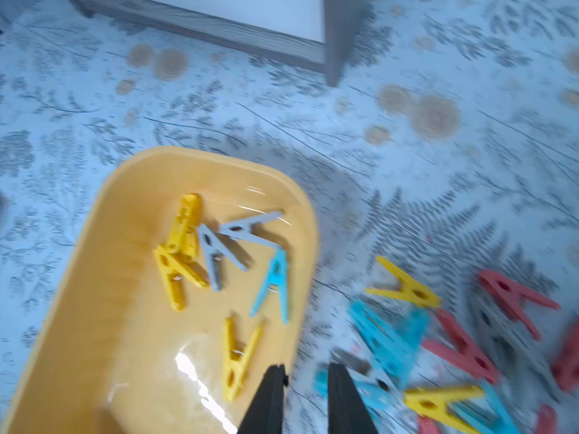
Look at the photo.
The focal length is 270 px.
Distance of the glossy rounded storage box near (x=92, y=339) from the gripper fingertips? A rough figure will do.
approx. 20 cm

